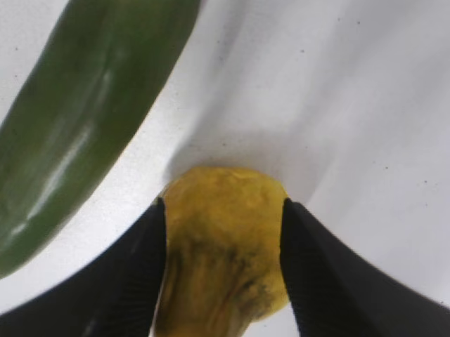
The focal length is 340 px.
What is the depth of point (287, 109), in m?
0.16
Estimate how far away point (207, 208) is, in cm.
12.4
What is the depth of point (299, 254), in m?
0.10
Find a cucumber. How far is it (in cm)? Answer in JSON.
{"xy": [107, 61], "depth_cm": 11.1}
